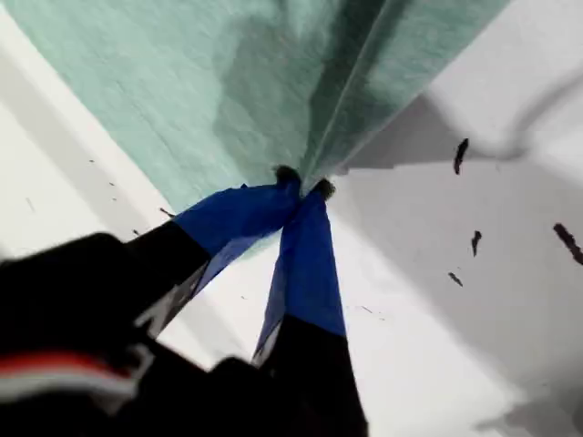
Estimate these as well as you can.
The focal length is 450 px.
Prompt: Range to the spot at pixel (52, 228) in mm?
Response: Approx. 274 mm

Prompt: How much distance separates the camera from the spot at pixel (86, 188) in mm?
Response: Approx. 236 mm

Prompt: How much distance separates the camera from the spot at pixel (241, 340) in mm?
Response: Approx. 251 mm

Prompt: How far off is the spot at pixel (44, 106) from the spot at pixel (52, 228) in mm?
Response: Approx. 90 mm

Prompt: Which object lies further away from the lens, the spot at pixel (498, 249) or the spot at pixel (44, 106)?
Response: The spot at pixel (44, 106)

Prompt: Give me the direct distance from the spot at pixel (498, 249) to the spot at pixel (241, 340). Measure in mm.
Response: Approx. 153 mm

